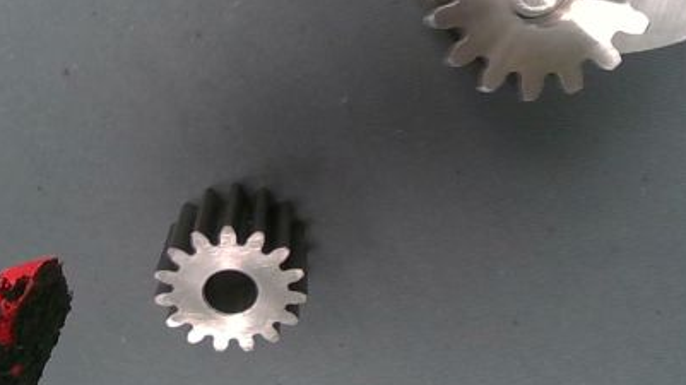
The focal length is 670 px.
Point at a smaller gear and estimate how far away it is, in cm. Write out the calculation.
Position in the image: (231, 267)
Endpoints: (230, 190), (230, 341)
Size in pixels = 341 - 190 = 151 px
Physical size ≈ 4.4 cm
Distance = focal length * physical size / size in pixels = 670 * 4.4 / 151 = 19.5 cm
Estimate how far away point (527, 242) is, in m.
0.21
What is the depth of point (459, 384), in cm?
23.6
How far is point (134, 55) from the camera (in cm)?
17.9
